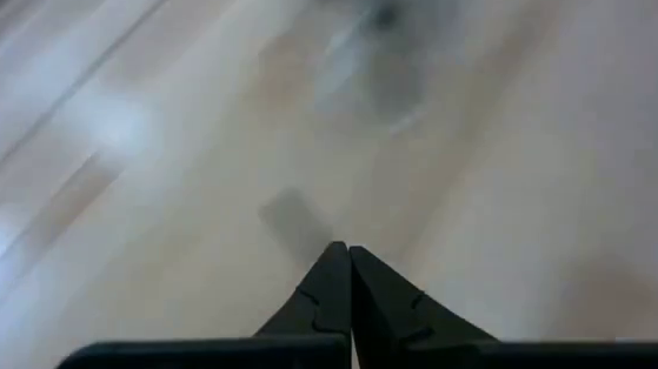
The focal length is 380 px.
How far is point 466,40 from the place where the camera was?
0.226 metres

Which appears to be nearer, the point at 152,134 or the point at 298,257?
the point at 298,257

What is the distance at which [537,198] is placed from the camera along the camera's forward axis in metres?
0.180

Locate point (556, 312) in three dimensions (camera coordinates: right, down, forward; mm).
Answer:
(93, 53, 157)

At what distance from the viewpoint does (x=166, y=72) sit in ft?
0.776

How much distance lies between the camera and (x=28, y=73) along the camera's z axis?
24.7cm

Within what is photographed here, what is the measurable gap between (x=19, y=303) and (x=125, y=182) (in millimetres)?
76

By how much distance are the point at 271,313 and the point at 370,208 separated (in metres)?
0.067

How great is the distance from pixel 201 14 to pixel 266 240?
171 mm

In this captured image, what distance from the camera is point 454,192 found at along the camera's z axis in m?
0.185

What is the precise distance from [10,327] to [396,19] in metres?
0.265

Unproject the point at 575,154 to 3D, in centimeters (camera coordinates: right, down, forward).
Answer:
(11.9, -1.4, 18.8)

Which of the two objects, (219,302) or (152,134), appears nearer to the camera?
(219,302)

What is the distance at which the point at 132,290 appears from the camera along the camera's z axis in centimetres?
17.5

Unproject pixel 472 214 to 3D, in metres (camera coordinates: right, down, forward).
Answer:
(0.067, 0.014, 0.179)

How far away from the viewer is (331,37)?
23.7 cm

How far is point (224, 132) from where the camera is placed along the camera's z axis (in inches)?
8.35

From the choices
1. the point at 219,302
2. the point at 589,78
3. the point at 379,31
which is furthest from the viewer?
the point at 379,31

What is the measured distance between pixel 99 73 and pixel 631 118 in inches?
12.01

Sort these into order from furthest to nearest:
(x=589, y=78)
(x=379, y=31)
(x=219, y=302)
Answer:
(x=379, y=31) > (x=589, y=78) > (x=219, y=302)

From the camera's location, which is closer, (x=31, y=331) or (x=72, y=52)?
(x=31, y=331)

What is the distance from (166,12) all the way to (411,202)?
0.214 m

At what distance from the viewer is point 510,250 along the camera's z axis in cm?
17.0
